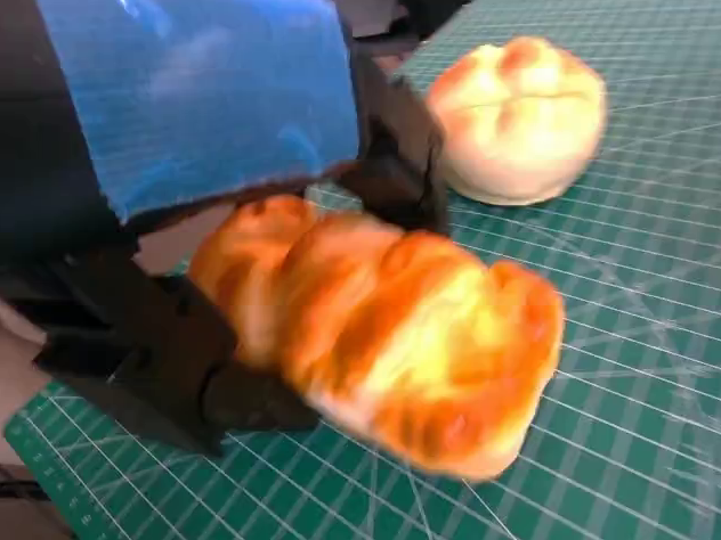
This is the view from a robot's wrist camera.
farther target (the bun near 521,115, the spot at 486,213) ... The spot at 486,213
est. distance the spot at 486,213 to the bun near 521,115 ... 4.2 centimetres
the spot at 553,416 distance from lens ... 12.5 centimetres
nearer the camera, the spot at 718,219 or the spot at 507,55 ... The spot at 718,219
